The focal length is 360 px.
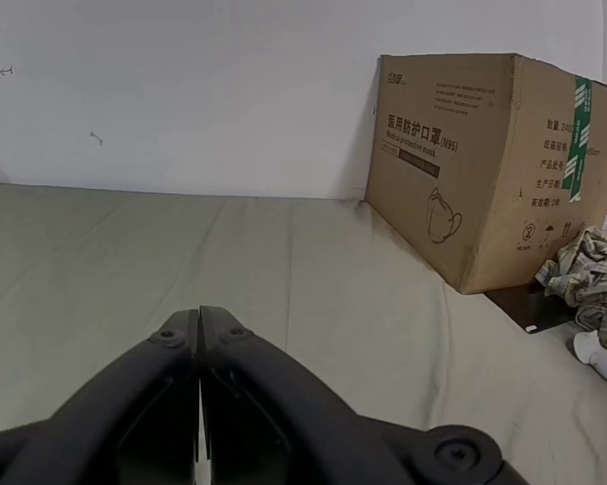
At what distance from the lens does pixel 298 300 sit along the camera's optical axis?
2.206 feet

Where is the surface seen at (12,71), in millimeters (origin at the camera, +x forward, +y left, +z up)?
(776, 908, 514)

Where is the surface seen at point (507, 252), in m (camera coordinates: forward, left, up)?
(0.746, -0.458, -0.046)

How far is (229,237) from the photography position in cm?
85.7

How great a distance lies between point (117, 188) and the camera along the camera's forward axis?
41.18 inches

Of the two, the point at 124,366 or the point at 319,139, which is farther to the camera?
the point at 319,139

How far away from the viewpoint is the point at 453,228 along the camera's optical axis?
0.80 meters

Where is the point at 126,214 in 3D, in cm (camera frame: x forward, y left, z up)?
(87.3, 46.5, 6.3)

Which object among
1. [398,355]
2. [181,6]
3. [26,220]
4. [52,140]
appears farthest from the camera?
[52,140]

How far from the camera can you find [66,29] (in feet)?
2.53

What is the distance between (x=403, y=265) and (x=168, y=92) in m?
0.82

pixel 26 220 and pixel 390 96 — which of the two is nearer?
pixel 26 220

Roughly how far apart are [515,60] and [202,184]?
0.93m

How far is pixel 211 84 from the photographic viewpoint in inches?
38.30

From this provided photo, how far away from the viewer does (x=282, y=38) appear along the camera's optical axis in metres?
0.96

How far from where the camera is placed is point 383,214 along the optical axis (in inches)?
44.76

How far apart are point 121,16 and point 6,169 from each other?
674 millimetres

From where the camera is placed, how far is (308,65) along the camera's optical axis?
3.350 feet

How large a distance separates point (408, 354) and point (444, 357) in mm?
65

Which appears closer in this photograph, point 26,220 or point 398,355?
point 398,355

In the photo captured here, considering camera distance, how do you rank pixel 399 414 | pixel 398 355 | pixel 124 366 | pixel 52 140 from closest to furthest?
pixel 124 366 < pixel 399 414 < pixel 398 355 < pixel 52 140

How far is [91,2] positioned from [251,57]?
1.751 feet

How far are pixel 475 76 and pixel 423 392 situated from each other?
0.61 metres
